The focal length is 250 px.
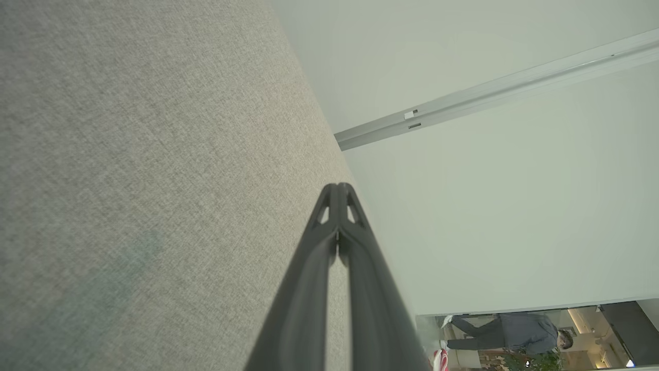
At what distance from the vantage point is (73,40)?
0.113 m

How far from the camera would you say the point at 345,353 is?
0.263m

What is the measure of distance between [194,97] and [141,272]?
114 mm

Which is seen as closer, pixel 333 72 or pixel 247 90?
pixel 247 90

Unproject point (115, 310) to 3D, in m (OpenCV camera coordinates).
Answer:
(-0.097, 0.061, 0.108)

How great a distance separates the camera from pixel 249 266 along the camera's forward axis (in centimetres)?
18.0

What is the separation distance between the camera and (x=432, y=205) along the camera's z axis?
846 millimetres

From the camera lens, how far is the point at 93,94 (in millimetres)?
117

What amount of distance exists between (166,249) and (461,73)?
0.687 m

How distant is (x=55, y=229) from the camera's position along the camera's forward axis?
96 millimetres

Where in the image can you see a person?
[507,332]

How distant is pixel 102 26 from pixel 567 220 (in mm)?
1077

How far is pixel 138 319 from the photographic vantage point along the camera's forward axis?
0.115 meters

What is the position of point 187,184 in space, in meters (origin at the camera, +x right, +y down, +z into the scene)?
(-0.086, 0.005, 0.151)

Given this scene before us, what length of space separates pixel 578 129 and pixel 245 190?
32.64 inches

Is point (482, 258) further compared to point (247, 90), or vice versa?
point (482, 258)

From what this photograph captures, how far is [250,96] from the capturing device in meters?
0.227
